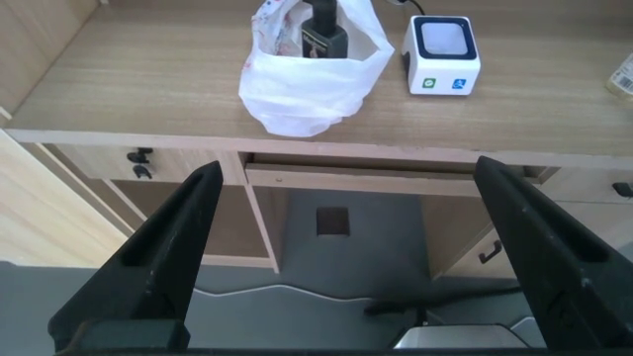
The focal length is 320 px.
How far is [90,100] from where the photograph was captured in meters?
0.470

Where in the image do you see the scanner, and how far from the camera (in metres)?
[444, 54], 0.454 metres

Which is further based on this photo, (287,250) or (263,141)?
(287,250)

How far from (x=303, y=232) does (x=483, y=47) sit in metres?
0.760

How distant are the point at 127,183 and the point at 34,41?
0.271m

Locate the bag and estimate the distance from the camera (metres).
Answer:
(296,84), 0.368 metres

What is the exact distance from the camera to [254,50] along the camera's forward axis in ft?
1.210

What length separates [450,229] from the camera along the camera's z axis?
873 mm

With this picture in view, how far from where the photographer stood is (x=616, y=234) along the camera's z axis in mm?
693

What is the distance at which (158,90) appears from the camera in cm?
48.4

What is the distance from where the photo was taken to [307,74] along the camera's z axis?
1.174 ft

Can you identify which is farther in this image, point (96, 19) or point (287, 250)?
point (287, 250)

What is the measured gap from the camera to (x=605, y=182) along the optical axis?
50.5 centimetres

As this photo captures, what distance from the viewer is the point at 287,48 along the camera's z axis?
53.0 centimetres

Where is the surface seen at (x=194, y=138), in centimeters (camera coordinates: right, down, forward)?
(-16.4, -6.2, 43.7)

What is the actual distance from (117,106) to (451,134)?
1.558 ft

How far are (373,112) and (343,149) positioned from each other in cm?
7.7

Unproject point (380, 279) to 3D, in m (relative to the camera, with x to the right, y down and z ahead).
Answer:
(0.204, 0.299, 1.033)

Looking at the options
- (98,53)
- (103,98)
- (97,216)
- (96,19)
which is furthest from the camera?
(97,216)
